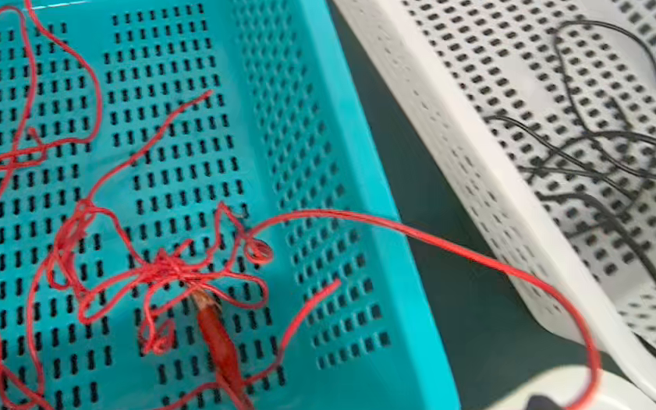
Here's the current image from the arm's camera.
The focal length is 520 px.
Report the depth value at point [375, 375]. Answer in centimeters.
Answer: Around 24.1 cm.
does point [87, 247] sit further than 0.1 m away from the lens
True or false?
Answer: True.
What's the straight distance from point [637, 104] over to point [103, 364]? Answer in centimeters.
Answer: Around 40.1 cm.
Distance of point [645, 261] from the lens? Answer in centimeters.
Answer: Around 35.9 cm.
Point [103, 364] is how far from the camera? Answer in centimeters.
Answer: Around 28.3 cm.
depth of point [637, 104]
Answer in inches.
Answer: Around 16.3 in.
